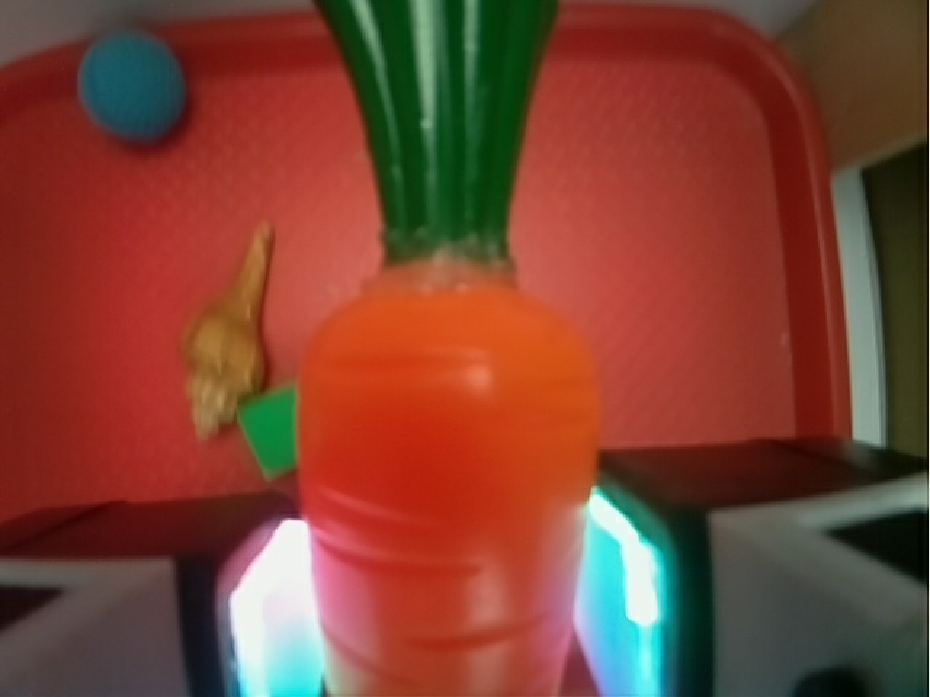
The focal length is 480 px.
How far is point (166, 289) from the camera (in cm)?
20.2
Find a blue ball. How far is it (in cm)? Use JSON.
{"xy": [131, 79], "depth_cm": 18.2}
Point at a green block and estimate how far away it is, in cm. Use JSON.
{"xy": [269, 414], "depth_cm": 18.8}
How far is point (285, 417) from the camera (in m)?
0.189
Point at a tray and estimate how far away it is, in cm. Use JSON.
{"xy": [673, 225], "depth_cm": 21.2}
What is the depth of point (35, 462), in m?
0.198
